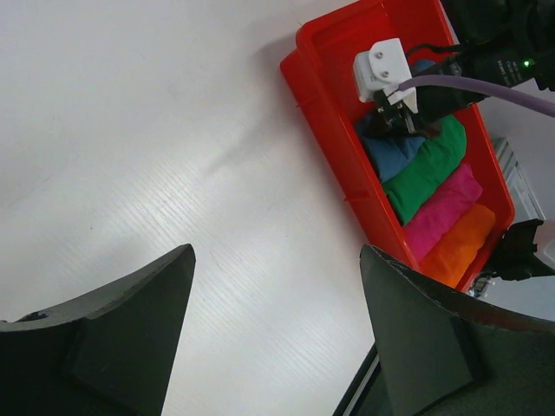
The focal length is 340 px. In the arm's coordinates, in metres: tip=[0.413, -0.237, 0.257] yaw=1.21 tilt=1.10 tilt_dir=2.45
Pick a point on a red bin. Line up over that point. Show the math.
Red bin: at (316, 71)
Spot straight below the gripper: (156, 256)
Offset right in the picture ~ 0.148 m
Offset up in the picture ~ 0.210 m
Picture right, in the arm's axes = (cos(yaw), sin(yaw)) = (cos(1.21), sin(1.21)) = (0.353, 0.936)
Picture up, in the arm's axes = (-sin(yaw), cos(yaw)) = (-0.936, 0.353)
Move = offset right * picture right + offset up * picture up = 0.148 * (0.353, 0.936) + 0.210 * (-0.936, 0.353) = (-0.144, 0.213) m
New position = tip + move = (0.413, -0.237) + (-0.144, 0.213) = (0.269, -0.024) m
Distance to move = sqrt((-0.144)**2 + 0.213**2) = 0.257 m
Lined up before the move (within 0.02 m)? 0.257 >= 0.02, so no
